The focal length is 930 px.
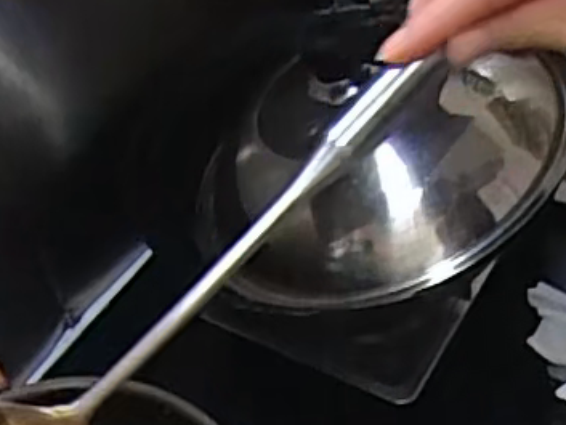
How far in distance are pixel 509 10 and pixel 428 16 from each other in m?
0.031

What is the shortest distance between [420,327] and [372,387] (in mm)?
70

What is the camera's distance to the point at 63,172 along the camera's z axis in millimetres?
818

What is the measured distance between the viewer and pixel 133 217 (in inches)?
33.53

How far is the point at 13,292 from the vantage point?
851mm

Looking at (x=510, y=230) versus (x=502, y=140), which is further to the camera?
(x=502, y=140)

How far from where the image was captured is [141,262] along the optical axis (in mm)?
869

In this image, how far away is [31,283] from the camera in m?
0.851

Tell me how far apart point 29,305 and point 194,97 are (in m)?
0.240

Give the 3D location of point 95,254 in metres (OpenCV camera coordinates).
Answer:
(-0.169, 0.037, 0.859)

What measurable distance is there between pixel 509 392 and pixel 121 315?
38.8 cm

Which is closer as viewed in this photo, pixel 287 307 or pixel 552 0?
pixel 552 0

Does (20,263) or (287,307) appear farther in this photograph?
(20,263)

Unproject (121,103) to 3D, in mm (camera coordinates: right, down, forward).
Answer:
(-140, -95, 822)

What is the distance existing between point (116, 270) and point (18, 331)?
0.337 ft

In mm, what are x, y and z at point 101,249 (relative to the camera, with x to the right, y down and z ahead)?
(-163, 33, 857)

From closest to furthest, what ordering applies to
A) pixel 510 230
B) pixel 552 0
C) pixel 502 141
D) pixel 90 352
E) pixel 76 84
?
pixel 552 0 < pixel 510 230 < pixel 502 141 < pixel 76 84 < pixel 90 352

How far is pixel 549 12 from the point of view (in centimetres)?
34.8

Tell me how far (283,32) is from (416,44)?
535 mm

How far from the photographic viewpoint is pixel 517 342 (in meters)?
0.919

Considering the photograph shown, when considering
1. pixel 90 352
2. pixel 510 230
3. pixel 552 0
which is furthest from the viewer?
pixel 90 352

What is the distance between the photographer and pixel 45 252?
0.844m

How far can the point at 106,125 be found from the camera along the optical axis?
2.689 feet
